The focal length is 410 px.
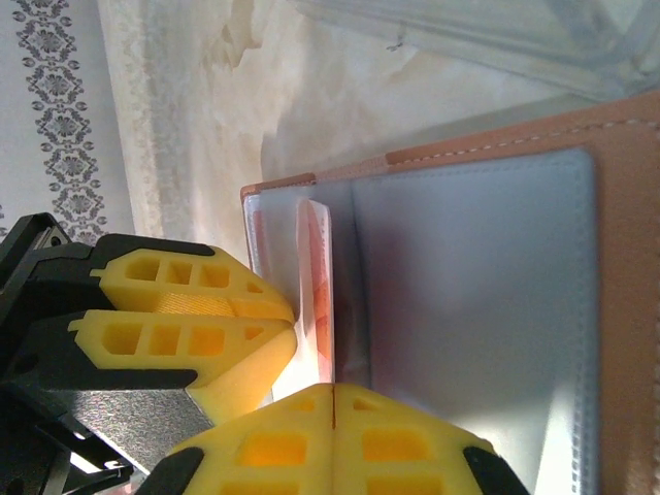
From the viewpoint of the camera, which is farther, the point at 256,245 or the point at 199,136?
the point at 199,136

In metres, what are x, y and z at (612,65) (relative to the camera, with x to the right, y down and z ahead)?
(0.042, -0.028, 0.060)

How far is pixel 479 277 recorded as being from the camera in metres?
0.080

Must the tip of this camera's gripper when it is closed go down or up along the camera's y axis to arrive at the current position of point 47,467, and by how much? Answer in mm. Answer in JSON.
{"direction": "down", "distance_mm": 31}

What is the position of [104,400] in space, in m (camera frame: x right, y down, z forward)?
(-0.059, 0.039, 0.105)

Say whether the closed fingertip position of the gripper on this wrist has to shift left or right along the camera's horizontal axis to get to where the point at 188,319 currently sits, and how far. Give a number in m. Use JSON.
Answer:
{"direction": "left", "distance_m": 0.044}

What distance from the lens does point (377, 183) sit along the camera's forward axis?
10.4 centimetres

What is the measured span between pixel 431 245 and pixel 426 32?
1.85 inches

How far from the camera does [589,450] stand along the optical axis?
0.068 meters

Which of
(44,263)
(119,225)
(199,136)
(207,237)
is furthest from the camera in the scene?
(119,225)

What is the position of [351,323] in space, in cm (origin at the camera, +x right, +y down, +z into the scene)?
(0.6, 2.1, 12.0)

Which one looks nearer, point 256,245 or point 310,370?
point 310,370

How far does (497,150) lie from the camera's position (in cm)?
7.6

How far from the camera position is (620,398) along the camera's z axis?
0.207ft

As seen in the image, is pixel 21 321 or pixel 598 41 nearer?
pixel 598 41

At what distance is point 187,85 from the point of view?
0.253m

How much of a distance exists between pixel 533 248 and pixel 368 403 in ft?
0.139

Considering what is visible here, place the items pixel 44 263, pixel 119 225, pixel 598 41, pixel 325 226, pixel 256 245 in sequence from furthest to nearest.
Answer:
pixel 119 225, pixel 256 245, pixel 44 263, pixel 325 226, pixel 598 41

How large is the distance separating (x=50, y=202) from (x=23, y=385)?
0.637 meters

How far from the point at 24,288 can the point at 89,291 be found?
0.018m

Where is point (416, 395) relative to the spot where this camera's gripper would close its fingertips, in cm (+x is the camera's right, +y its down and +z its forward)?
(2.1, 0.1, 1.0)

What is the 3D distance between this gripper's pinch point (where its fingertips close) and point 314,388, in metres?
0.010

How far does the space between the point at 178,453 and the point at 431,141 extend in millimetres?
79

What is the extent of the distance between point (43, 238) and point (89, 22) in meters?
0.629

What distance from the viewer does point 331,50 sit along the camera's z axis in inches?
4.69

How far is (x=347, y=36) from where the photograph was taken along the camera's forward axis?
0.368 ft

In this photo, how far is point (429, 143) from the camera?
0.301 ft
